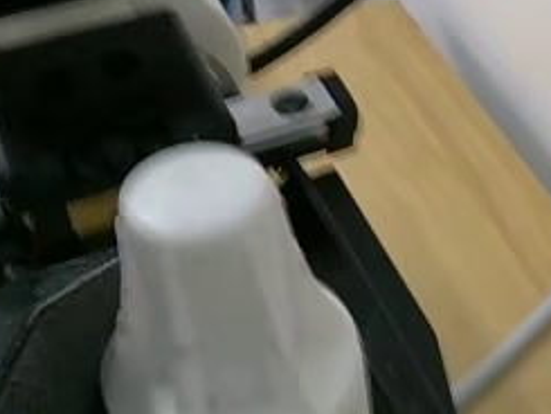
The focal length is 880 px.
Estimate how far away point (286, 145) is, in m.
0.145
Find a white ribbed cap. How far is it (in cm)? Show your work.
Pixel: (232, 376)
Opposite edges: (104, 380), (359, 337)
Apparent span = √((359 - 104)² + (380 - 337)²) = 259 px
True span ≈ 2.5 cm
Depth = focal length × true span / apparent span = 880 × 2.5 / 259 = 8.5 cm
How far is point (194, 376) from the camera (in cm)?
7.8
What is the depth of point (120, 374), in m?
0.084
